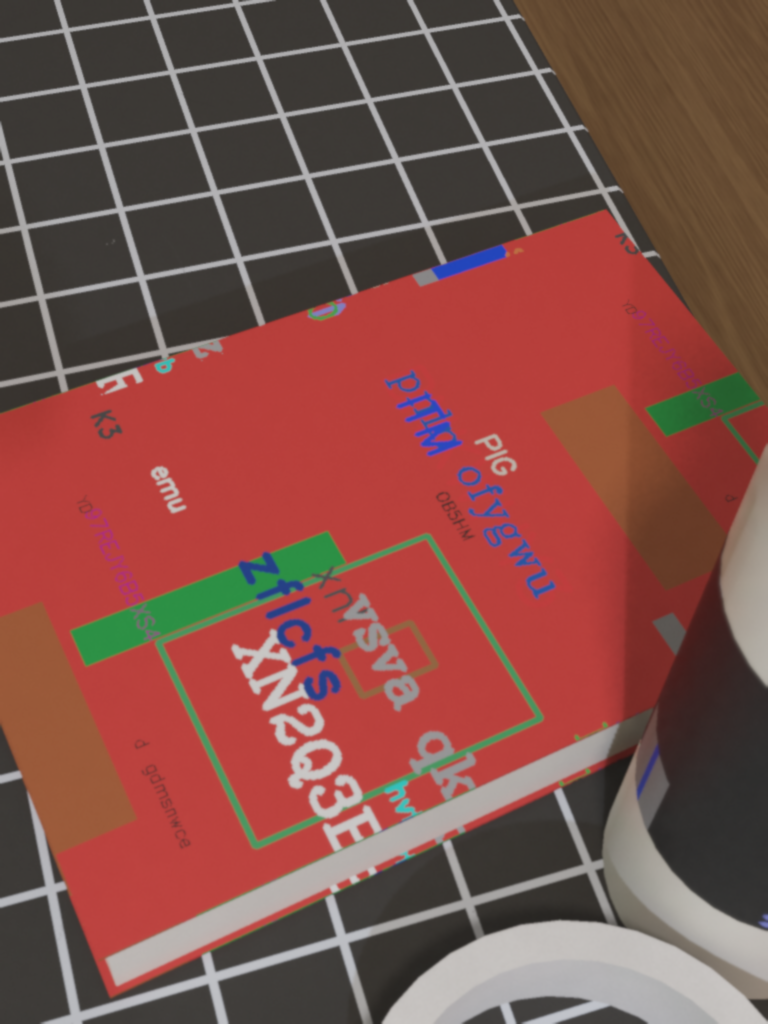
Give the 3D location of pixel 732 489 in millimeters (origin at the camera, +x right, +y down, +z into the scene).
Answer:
(86, -6, 369)

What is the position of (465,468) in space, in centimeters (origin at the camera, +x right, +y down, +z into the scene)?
(2.0, -1.1, 36.9)

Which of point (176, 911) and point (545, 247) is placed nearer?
point (176, 911)

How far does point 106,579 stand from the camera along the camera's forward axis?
0.346 metres

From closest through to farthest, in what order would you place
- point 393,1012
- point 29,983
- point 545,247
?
point 393,1012, point 29,983, point 545,247

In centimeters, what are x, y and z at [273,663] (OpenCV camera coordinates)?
(-2.5, 3.4, 33.5)

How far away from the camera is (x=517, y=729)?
32.9cm

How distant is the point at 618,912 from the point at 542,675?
55 mm

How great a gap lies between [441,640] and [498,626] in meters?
0.014

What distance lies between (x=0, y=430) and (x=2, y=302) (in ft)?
0.232

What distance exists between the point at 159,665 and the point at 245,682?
0.020 m

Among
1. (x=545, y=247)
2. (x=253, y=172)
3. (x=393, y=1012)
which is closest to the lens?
(x=393, y=1012)

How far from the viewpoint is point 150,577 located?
34.7 centimetres

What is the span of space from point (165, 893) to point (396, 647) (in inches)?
2.96

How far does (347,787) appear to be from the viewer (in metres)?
0.319

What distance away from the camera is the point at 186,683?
33.1 cm

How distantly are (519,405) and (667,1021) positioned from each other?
0.152 meters

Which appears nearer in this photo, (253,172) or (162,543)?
(162,543)

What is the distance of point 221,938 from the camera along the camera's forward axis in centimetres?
32.3

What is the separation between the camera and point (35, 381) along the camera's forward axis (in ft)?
1.344

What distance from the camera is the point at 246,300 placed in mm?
431

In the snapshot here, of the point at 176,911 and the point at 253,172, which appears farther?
the point at 253,172

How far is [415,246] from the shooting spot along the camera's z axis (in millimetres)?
447
